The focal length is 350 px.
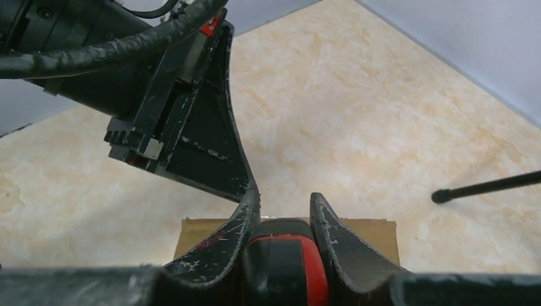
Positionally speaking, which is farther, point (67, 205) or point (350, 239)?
point (67, 205)

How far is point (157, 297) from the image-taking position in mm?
34

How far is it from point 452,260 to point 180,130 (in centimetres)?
37.4

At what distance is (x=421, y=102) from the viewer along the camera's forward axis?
0.558 metres

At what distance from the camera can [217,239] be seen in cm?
9.5

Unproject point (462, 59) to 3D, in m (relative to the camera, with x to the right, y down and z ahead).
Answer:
(0.349, -0.171, 0.613)

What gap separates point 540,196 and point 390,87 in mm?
271

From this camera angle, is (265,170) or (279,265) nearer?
(279,265)

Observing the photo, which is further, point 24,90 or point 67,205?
point 24,90

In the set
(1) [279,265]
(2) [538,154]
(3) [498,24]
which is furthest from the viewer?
(3) [498,24]

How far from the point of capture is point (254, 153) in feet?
1.638

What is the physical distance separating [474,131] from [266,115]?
32.3 cm

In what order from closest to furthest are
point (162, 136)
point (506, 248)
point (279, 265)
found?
point (279, 265) → point (162, 136) → point (506, 248)

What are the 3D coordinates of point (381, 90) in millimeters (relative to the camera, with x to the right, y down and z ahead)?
(184, -103, 572)

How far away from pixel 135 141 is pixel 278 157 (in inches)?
12.91

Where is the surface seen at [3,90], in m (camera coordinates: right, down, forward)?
(-0.381, -0.089, 0.533)

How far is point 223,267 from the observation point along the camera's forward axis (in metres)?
0.074

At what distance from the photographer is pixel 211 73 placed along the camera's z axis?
0.203 metres

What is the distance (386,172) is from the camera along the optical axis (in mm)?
481

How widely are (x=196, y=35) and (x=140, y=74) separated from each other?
3.5cm

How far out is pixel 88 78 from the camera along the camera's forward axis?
18.0 centimetres

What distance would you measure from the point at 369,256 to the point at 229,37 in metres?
0.162

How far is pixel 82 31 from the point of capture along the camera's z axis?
6.72 inches
